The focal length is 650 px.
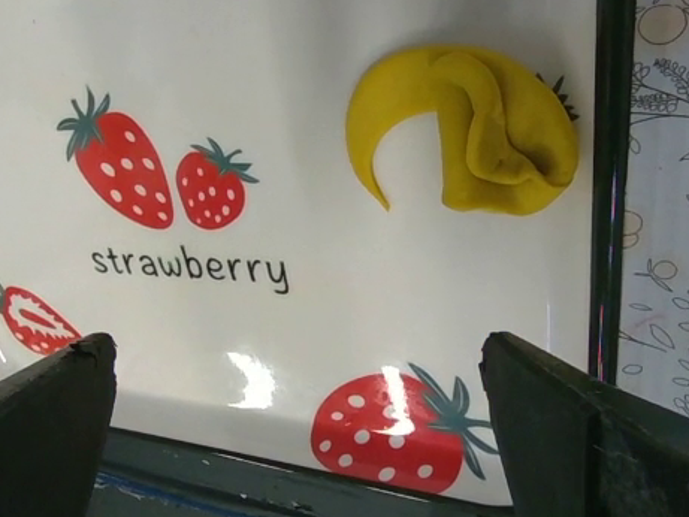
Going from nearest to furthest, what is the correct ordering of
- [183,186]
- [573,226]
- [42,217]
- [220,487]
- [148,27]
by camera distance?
[573,226] < [148,27] < [183,186] < [42,217] < [220,487]

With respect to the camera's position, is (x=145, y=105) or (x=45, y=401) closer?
(x=45, y=401)

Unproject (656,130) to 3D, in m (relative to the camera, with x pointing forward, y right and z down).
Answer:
(0.192, 0.090, -0.037)

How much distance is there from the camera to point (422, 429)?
280 mm

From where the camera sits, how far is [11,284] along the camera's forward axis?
0.345 meters

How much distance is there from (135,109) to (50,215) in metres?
0.087

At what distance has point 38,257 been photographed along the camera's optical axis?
0.324m

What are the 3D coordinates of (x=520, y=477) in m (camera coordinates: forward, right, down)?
(0.126, 0.034, 0.042)

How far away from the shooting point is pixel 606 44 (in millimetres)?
173

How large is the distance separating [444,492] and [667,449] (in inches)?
8.35

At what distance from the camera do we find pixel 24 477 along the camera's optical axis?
0.321 feet

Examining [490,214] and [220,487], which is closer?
[490,214]

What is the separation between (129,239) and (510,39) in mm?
187

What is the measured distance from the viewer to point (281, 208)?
25.2 cm

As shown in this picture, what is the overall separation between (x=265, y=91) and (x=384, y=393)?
136 mm

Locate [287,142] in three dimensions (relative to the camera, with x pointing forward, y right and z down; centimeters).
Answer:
(23.6, -2.1, -4.2)

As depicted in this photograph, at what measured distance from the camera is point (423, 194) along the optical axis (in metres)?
0.226

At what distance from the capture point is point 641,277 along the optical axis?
215 millimetres

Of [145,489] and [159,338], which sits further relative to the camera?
[145,489]

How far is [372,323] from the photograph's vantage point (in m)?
0.262

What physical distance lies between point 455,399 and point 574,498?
16.6cm

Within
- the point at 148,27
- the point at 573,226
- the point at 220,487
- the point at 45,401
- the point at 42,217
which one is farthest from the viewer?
the point at 220,487

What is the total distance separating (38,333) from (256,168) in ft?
0.641
